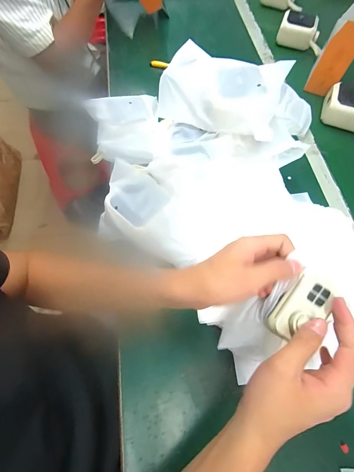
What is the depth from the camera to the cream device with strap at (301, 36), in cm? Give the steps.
Opposite edges: (276, 36), (321, 50)
Real size across the line of sight ~ 12.5 cm
Apparent size = sqrt((321 - 276)**2 + (50 - 36)**2) = 47 px
Focal length ~ 250 px
Depth = focal length * real size / apparent size = 250 * 12.5 / 47 = 66.5 cm
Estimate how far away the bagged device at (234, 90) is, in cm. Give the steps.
Opposite edges: (159, 78), (279, 102)
Real size across the line of sight ~ 19.5 cm
Apparent size = sqrt((279 - 159)**2 + (102 - 78)**2) = 122 px
Depth = focal length * real size / apparent size = 250 * 19.5 / 122 = 40.0 cm
